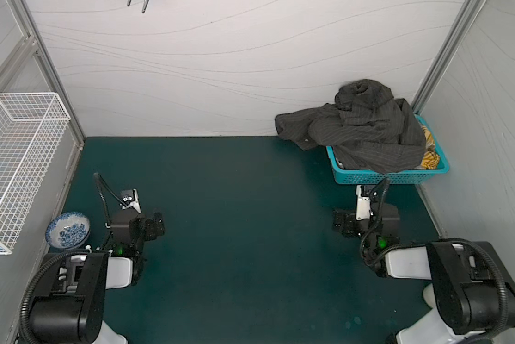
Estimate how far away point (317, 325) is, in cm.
82.7
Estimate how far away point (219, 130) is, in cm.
123.9
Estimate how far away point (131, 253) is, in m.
0.755
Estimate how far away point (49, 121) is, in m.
0.738
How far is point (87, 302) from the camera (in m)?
0.464
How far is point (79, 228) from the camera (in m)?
0.981
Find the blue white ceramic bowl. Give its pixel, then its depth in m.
(68, 231), 0.980 m
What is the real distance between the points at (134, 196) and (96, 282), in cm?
38.4
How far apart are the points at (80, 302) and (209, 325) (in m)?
0.453
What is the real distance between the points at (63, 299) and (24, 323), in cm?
5.1
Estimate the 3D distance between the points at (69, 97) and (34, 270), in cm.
55.4
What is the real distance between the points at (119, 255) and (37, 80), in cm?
61.9
